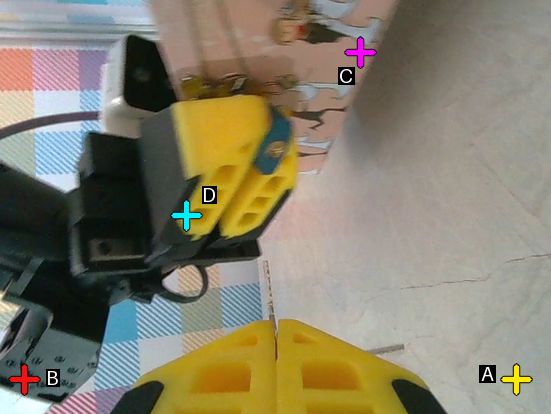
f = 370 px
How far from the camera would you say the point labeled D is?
15.1 cm
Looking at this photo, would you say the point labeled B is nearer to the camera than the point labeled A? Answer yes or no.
no
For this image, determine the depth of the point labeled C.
14.5 cm
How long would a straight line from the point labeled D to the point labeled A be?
15.1 cm
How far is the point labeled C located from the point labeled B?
29.2 cm
